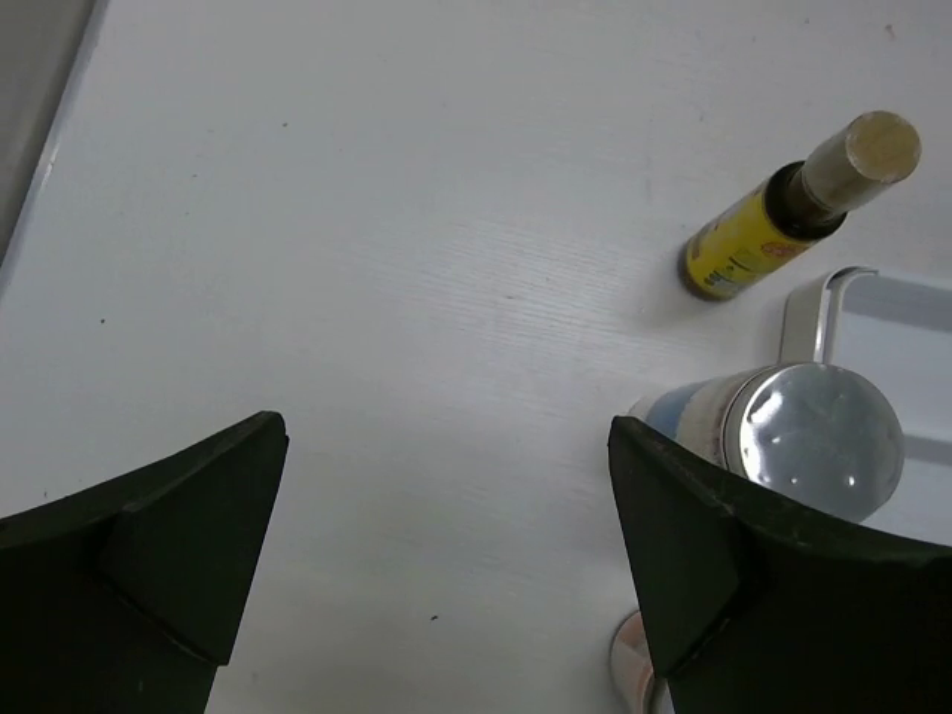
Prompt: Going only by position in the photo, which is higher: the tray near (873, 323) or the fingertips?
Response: The tray near (873, 323)

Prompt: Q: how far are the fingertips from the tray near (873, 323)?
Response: Roughly 316 mm

